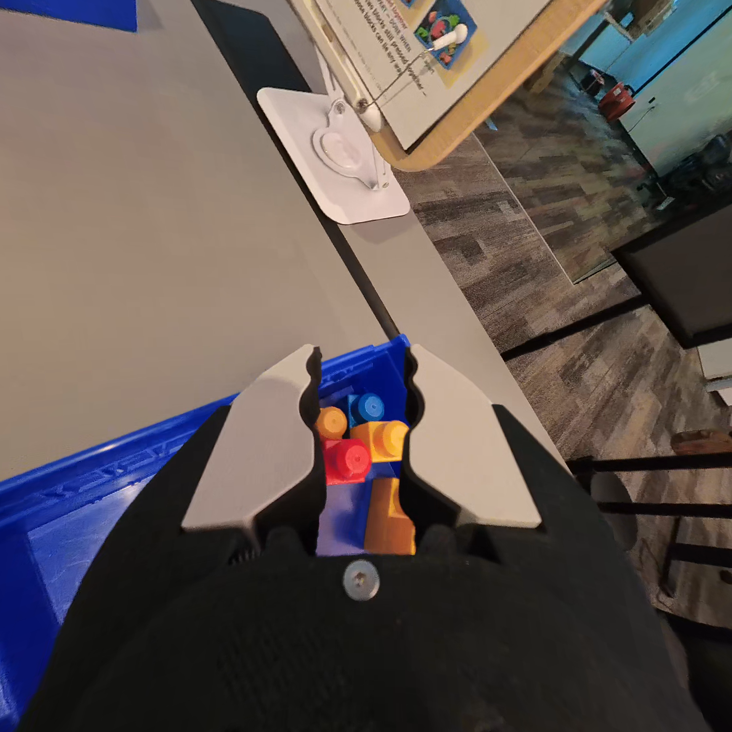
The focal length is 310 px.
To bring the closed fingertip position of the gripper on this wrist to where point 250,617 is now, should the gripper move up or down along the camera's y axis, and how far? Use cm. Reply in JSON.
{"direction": "down", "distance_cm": 4.4}

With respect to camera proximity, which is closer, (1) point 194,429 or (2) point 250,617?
(2) point 250,617

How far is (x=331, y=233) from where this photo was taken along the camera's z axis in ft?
1.312

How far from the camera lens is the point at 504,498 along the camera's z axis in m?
0.067

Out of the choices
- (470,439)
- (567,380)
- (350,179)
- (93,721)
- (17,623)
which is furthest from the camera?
(567,380)

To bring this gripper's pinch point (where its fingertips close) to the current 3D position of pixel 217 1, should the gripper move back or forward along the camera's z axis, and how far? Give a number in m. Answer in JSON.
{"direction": "forward", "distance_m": 0.299}

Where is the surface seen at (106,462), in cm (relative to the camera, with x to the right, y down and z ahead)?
(-13.6, 5.1, 16.1)

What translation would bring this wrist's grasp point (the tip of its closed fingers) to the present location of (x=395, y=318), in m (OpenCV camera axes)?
(0.040, -0.055, 0.257)

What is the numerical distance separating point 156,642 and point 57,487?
6.71 inches

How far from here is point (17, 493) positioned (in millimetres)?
138

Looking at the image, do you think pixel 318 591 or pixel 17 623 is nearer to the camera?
pixel 318 591

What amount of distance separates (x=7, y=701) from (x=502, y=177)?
3.042m

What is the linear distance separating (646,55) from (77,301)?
731.0 cm

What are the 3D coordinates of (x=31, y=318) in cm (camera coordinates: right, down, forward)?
(-25.3, -3.6, 23.3)

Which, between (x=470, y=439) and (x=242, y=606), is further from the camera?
(x=470, y=439)

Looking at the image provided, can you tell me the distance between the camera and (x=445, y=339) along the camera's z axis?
17.04 inches

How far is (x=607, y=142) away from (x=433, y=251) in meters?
6.018

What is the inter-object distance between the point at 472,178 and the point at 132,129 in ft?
7.738

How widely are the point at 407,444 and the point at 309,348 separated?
0.203 feet

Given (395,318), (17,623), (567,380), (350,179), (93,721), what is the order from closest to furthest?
1. (93,721)
2. (17,623)
3. (395,318)
4. (350,179)
5. (567,380)

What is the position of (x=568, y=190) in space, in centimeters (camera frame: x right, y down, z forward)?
(197.8, -171.3, 300.4)

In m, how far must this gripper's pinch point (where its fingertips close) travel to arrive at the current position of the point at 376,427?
0.115

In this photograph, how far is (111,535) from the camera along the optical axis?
6.0cm

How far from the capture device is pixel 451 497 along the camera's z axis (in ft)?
0.220

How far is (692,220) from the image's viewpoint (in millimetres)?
498

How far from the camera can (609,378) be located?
2103mm

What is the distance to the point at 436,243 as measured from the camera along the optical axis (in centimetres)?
171.3
